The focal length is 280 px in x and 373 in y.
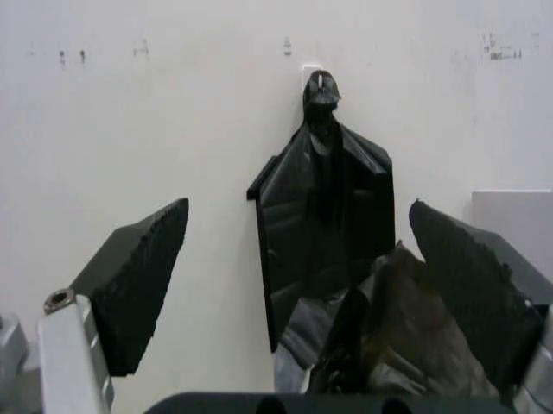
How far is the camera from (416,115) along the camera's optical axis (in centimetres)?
66.1

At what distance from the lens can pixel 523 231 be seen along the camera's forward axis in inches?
23.21

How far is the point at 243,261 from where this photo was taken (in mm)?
561

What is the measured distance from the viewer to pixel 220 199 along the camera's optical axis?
0.546 metres

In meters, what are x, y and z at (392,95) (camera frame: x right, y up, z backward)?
(0.273, 0.194, -0.642)

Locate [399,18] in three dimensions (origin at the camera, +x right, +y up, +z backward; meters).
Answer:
(0.290, 0.328, -0.643)

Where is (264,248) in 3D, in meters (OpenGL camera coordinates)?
(-0.018, -0.059, -0.534)

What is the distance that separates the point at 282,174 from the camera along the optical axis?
54.0 centimetres

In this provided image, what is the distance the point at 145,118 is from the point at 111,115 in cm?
5.5

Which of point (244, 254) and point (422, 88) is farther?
point (422, 88)

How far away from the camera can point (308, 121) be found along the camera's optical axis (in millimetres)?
563

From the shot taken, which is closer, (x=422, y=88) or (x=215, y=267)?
(x=215, y=267)

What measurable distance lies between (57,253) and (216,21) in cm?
42.2

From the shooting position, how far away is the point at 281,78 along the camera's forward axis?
1.877 ft

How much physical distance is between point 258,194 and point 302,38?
26.5 cm

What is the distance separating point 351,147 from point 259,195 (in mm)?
199

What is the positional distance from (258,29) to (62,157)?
39.6 cm

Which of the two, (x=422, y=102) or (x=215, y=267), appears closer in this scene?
(x=215, y=267)

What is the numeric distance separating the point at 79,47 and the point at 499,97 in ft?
3.140

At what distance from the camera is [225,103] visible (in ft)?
1.782

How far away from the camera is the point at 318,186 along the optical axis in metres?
0.563
